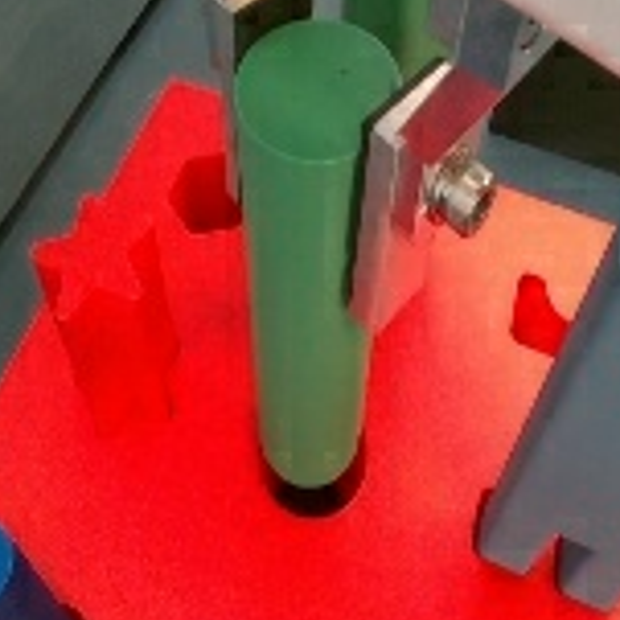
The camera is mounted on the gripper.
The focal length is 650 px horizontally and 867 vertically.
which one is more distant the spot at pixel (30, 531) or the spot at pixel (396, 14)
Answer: the spot at pixel (30, 531)
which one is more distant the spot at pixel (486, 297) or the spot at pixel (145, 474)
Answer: the spot at pixel (486, 297)
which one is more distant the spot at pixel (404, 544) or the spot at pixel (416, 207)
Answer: the spot at pixel (404, 544)
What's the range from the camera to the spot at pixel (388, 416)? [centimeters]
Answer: 21.6 cm
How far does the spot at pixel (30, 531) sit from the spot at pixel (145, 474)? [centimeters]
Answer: 3.7 cm
